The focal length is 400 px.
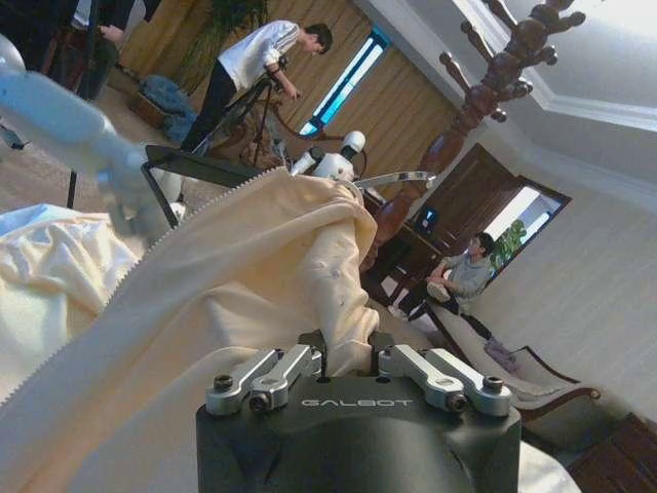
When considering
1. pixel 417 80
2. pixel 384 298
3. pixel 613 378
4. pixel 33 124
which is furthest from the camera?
pixel 417 80

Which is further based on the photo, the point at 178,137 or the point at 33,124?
the point at 178,137

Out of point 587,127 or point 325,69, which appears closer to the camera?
point 587,127

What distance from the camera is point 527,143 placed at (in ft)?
16.690

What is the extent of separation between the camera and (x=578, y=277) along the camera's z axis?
12.744 feet

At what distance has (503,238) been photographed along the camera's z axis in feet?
16.199

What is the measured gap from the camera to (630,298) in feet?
11.219

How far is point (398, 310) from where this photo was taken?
4.138m

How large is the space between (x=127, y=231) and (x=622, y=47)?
328.8 centimetres

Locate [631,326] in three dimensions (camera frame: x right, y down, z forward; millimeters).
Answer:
(2544, 633, 3301)

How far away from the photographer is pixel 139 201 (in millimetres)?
519

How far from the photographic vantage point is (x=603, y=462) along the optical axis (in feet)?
8.449

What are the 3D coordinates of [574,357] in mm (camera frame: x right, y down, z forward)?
(2208, 957, 3526)

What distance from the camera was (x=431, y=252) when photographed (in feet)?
13.306

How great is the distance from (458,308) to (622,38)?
2.537 m

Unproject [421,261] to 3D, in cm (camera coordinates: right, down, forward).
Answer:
(98.9, 11.9, 411.5)

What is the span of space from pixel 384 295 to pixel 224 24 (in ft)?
10.896

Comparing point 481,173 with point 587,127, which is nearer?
point 587,127

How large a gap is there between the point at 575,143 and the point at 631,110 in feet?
3.280

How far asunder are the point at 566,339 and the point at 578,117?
2.007m

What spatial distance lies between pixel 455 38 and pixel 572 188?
210.4 centimetres

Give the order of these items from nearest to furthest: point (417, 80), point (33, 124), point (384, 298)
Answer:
point (33, 124) < point (384, 298) < point (417, 80)

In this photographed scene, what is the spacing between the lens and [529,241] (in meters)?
4.595
